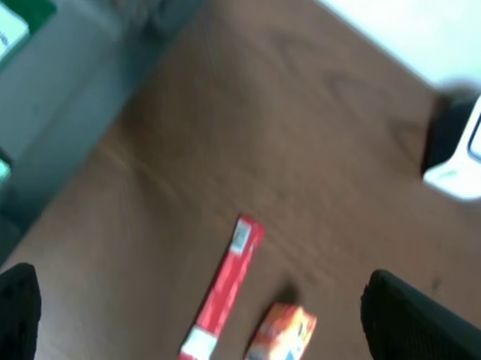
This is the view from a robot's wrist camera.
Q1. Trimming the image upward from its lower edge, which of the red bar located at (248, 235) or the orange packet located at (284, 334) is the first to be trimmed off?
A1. the orange packet

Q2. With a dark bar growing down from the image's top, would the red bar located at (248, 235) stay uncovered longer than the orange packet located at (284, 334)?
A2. no

